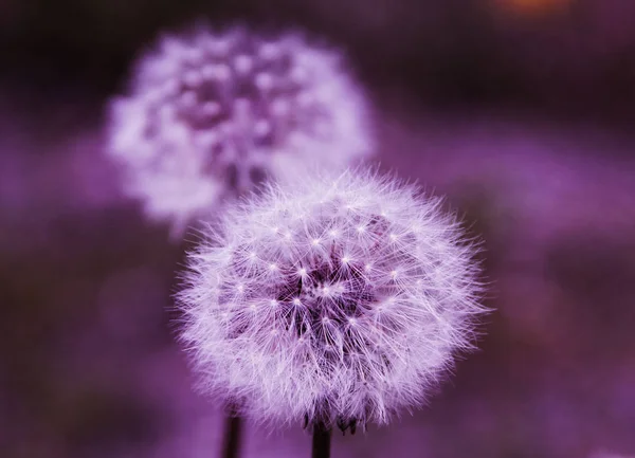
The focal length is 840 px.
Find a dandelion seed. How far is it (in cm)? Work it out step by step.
Pixel: (332, 305)
Endpoints: (182, 339), (478, 269)
Span in pixels = sqrt((478 - 182)^2 + (339 - 269)^2) = 304 px
Real span ≈ 4.4 cm
Depth = focal length * real span / span in pixels = 840 * 4.4 / 304 = 12.2 cm
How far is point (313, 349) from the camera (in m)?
0.12
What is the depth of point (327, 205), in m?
0.13
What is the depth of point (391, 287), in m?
0.12
